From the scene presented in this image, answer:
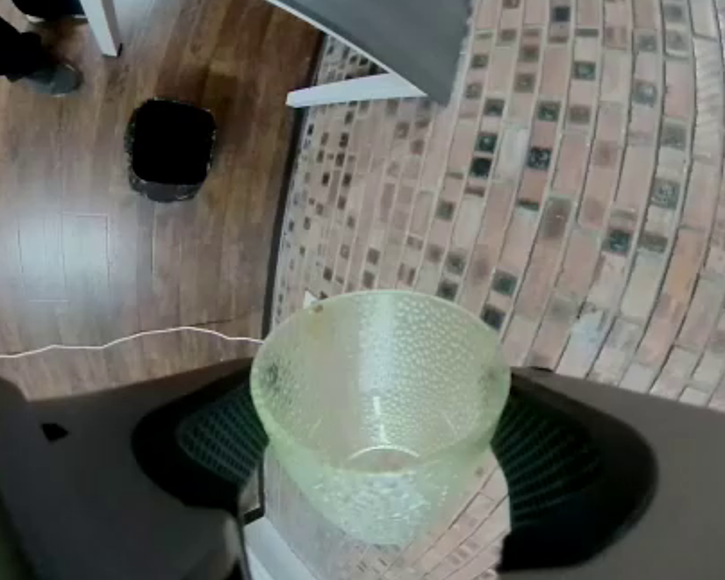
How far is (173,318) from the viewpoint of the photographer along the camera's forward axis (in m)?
1.066

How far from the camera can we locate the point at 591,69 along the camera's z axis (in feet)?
0.975

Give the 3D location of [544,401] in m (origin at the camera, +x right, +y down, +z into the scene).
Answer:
(0.046, 0.031, 0.061)

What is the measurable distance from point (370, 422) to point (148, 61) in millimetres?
1187

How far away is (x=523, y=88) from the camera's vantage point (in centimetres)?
40.1

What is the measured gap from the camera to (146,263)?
906 millimetres

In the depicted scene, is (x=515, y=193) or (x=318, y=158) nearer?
(x=515, y=193)

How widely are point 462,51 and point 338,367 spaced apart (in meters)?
0.744

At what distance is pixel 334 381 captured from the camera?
11.0 cm

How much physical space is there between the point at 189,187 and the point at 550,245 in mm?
994

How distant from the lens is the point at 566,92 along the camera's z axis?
346 millimetres

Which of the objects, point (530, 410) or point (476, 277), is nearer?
point (530, 410)

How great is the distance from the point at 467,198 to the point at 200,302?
113.6 cm

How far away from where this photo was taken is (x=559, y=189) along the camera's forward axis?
16.03 inches

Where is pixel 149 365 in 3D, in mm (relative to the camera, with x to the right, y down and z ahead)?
(-946, 377, 1072)

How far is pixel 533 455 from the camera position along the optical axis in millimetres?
65

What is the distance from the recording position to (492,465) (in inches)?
23.21

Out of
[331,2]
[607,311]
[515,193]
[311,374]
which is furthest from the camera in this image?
[515,193]

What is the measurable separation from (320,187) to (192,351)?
3.149 ft

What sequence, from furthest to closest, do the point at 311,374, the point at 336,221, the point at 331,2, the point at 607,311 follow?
the point at 336,221 → the point at 607,311 → the point at 331,2 → the point at 311,374

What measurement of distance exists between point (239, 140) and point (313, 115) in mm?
316

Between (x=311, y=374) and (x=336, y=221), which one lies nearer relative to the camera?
(x=311, y=374)

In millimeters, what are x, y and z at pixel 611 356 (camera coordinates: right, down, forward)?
(441, 144, 388)
